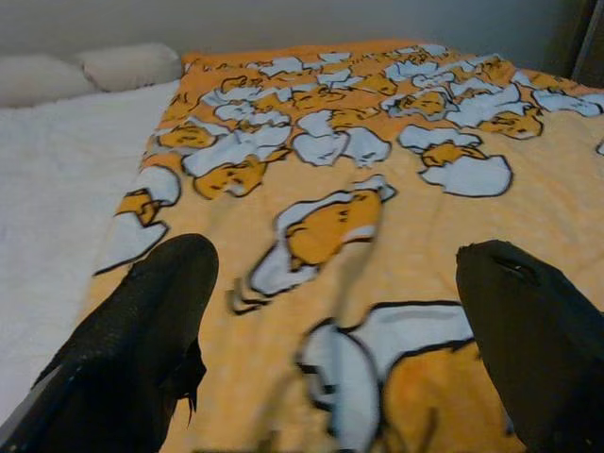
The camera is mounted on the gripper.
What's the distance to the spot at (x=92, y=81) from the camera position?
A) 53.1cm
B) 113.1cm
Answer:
B
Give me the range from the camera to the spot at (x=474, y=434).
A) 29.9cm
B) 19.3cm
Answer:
A
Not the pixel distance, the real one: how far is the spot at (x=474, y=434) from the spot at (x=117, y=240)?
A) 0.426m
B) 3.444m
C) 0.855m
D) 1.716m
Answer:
A
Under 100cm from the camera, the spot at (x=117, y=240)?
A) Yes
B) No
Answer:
A
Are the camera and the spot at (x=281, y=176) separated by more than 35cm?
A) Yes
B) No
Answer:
A
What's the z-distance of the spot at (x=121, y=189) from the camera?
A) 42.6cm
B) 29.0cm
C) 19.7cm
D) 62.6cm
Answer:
D
